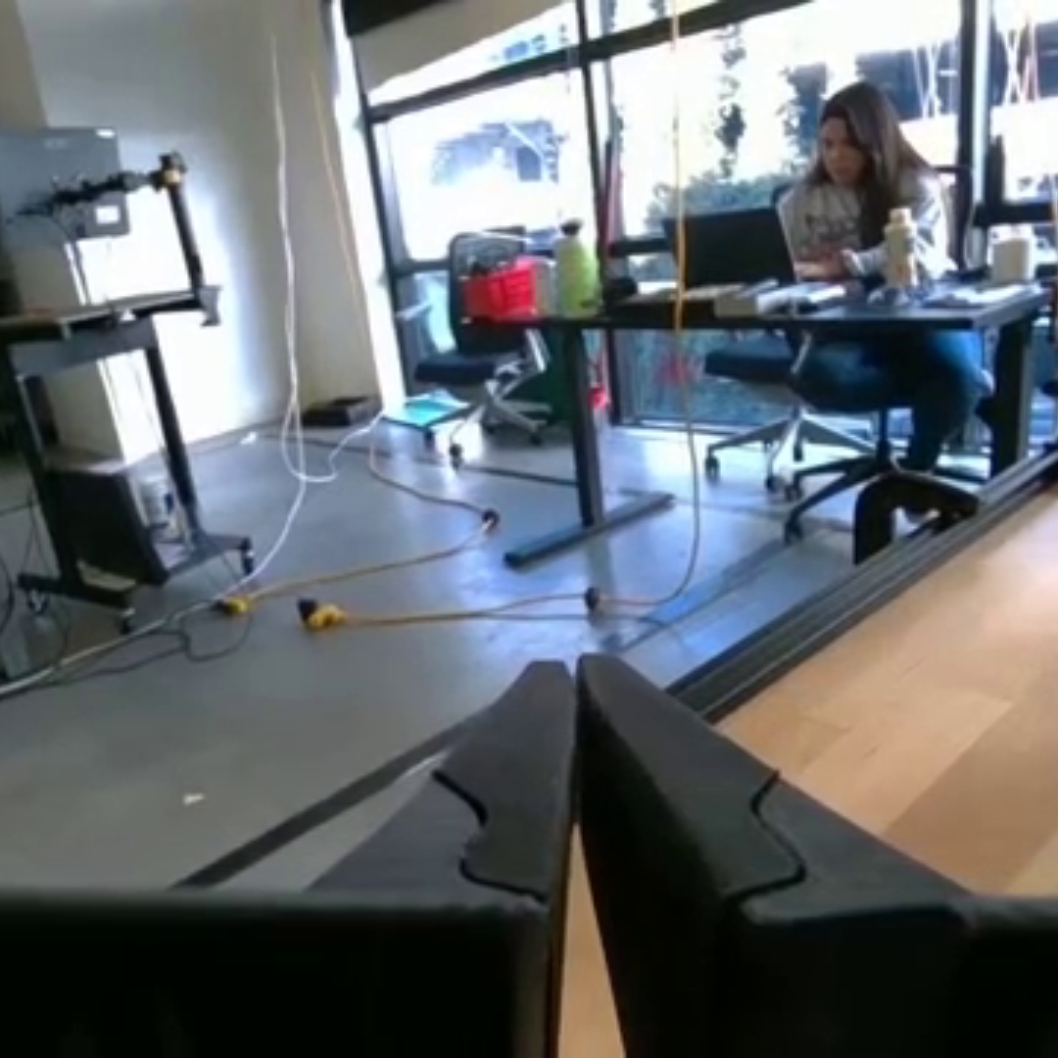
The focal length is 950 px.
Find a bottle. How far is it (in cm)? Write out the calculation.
Pixel: (577, 274)
Edges: (577, 221), (577, 315)
Apparent size = 315 - 221 = 94 px
Actual size ≈ 25.4 cm
Depth = focal length * actual size / apparent size = 950 * 25.4 / 94 = 256.7 cm
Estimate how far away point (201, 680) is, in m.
2.540
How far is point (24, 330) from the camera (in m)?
2.531
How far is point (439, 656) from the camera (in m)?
2.461
